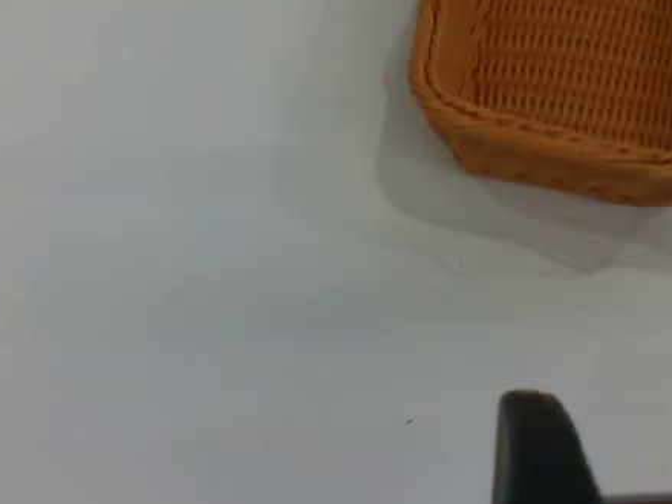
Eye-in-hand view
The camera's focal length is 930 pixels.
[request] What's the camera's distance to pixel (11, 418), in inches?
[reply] Close to 19.0 in.
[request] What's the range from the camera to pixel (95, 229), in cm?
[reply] I'd say 53.0 cm.
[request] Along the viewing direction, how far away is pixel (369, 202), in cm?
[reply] Its depth is about 54.0 cm.
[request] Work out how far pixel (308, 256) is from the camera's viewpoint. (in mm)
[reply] Roughly 525 mm.
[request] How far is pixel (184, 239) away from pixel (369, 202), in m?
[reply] Around 0.107 m, point to point.
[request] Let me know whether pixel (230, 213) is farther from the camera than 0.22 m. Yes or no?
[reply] Yes.
